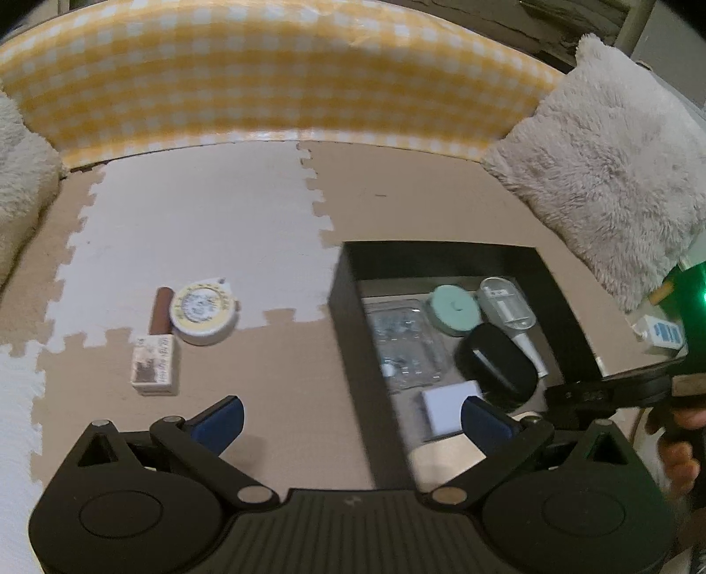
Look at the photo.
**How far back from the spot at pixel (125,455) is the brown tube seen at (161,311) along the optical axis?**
Roughly 16.0 cm.

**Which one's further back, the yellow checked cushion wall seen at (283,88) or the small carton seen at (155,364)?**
The yellow checked cushion wall.

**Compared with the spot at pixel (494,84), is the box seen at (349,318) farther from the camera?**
No.

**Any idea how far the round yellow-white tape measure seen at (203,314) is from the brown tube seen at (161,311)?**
Roughly 3.6 cm.

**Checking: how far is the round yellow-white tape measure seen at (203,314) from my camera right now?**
Roughly 23.2 cm.

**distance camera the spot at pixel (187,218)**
Roughly 30.3 cm.

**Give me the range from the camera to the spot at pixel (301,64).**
Roughly 30.3 cm.

